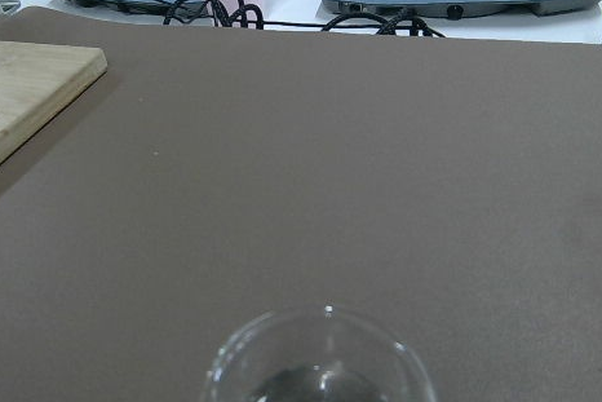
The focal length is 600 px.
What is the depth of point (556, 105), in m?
0.319
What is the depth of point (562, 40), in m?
0.576
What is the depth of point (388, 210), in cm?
27.0
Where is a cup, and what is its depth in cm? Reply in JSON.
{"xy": [306, 375], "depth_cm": 16.3}
